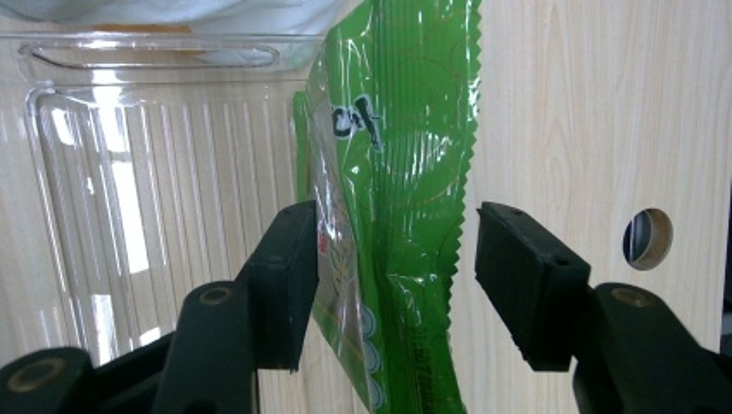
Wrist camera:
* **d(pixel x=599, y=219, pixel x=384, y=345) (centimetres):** 26.3
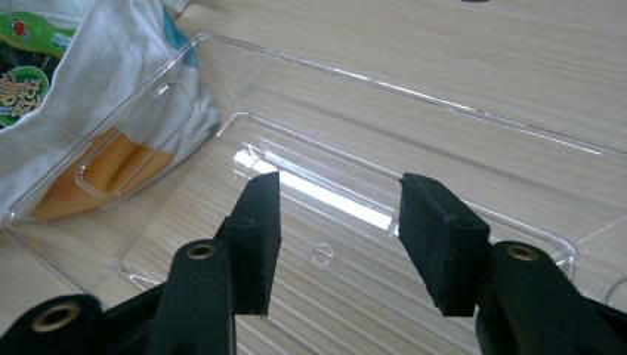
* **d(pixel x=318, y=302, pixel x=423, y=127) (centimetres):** 14.7
